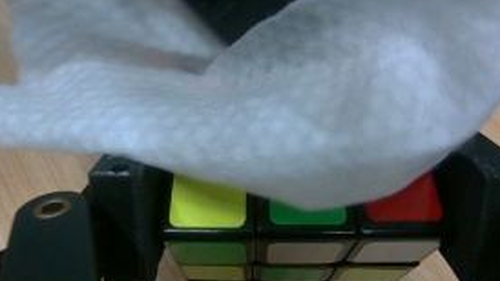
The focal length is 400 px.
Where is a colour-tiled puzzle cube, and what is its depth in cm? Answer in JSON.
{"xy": [252, 247], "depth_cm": 6.8}
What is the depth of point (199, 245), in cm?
6.7
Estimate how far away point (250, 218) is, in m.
0.066
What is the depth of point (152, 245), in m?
0.067
